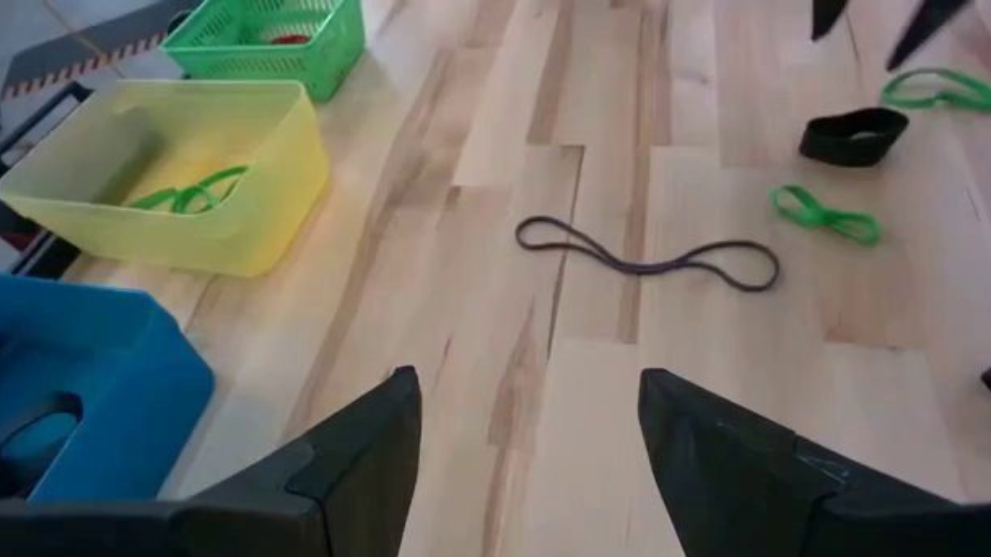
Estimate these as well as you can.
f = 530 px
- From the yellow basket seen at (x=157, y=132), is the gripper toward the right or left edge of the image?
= right
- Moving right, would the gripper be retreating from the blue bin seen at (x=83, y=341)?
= Yes.
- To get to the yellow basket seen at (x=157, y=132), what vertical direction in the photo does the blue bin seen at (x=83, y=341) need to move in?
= up
